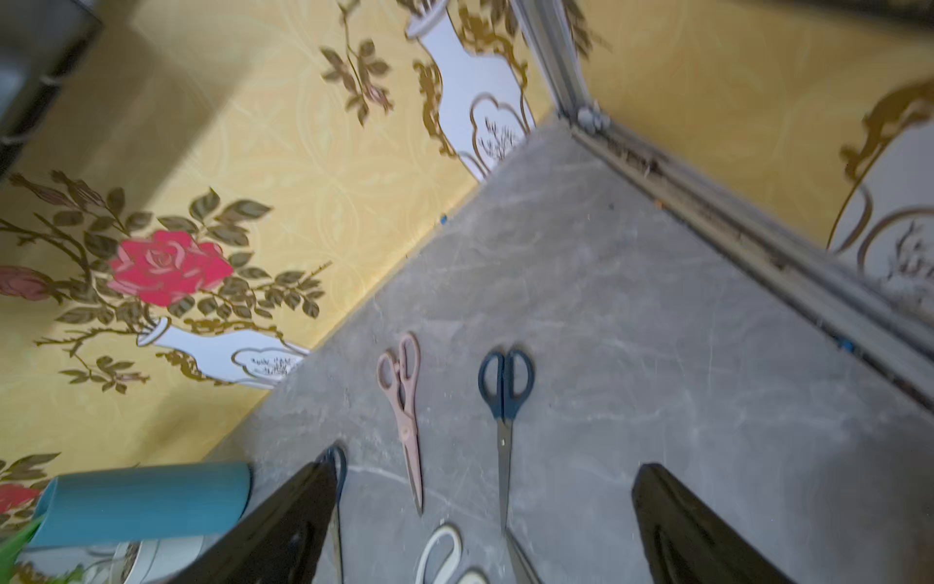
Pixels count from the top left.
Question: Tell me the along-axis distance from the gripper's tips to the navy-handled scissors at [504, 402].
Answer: 8.2 inches

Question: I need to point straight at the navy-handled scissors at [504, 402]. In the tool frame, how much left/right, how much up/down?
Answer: 1.1 inches right; 6.8 inches down

